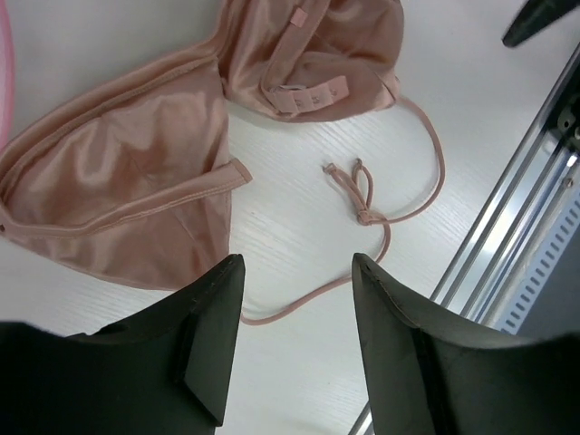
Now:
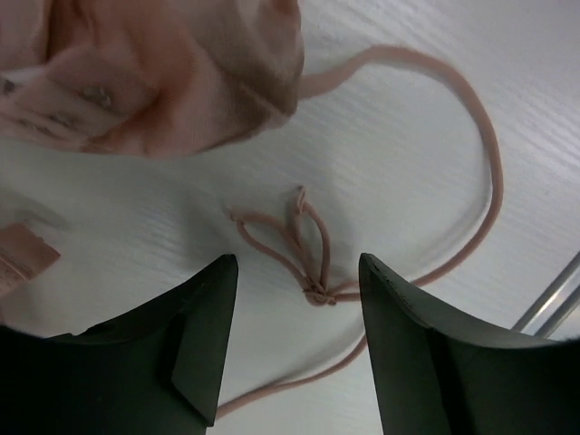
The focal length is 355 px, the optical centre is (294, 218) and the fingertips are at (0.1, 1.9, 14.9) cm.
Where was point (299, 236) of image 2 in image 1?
[358, 183]
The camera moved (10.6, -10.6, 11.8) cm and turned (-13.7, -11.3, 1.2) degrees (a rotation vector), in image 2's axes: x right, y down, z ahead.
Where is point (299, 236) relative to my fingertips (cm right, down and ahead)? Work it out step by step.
In image 1: (358, 183)
Lens distortion: small
Without the rotation = (358, 183) rotated by (13.7, 11.3, -1.2) degrees = (439, 86)
Shift in y = 86 - 236 = -150 px
Pixels from centre = 86 - 218 = -132 px
Depth = (focal length · move down - pixels from centre · move ahead) / shift = (355 · (-10.6) - (-132) · 11.8) / (-150) = (-3763 - (-1557.6)) / (-150) = -2205.4 / (-150) = 14.7 cm
Right of the camera = (x - centre x) · depth / focal length = (299 - 294) · 14.7 / 355 = 0.2 cm
Down from the camera = (y - centre y) · depth / focal length = (236 - 218) · 14.7 / 355 = 0.7 cm
From the fingertips = (right, down, depth) - fingertips = (0.2, 0.7, 14.7) - (0.1, 1.9, 14.9) = (0.1, -1.2, -0.2) cm
Would closing now pinch that exact spot? maybe
